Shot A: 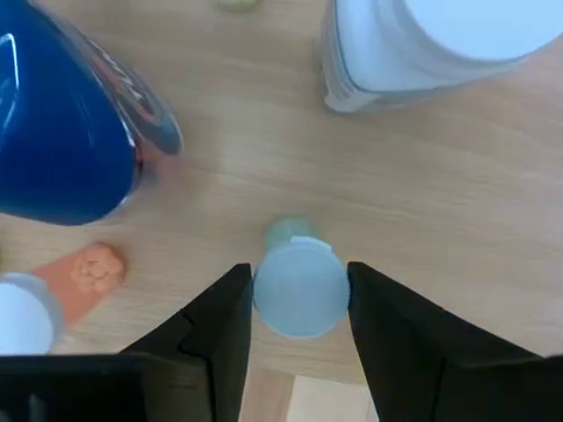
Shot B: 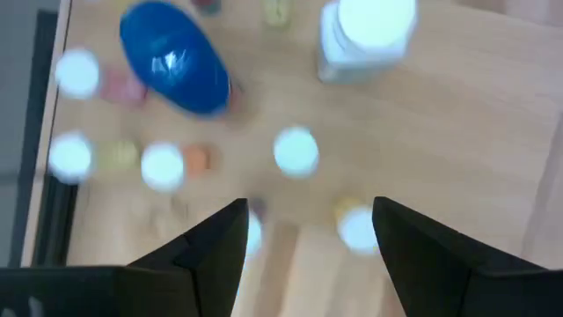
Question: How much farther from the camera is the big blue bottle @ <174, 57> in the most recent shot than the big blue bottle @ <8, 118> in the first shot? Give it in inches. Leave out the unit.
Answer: 2.7

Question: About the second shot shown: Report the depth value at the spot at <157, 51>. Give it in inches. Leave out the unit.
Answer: 5.2

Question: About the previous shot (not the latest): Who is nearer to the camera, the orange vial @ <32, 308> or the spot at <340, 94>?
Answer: orange vial @ <32, 308>

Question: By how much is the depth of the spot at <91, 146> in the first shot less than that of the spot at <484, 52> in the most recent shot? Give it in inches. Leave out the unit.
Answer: 5.6

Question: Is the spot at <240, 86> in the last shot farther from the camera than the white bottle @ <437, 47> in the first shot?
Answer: yes

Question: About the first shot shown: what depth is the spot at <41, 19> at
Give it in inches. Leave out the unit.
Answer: 2.9

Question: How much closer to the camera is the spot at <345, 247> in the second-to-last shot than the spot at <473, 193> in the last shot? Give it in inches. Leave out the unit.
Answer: 2.5

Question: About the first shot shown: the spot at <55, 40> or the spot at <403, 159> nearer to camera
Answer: spot at <55, 40>

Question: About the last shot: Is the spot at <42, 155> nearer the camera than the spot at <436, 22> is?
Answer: no

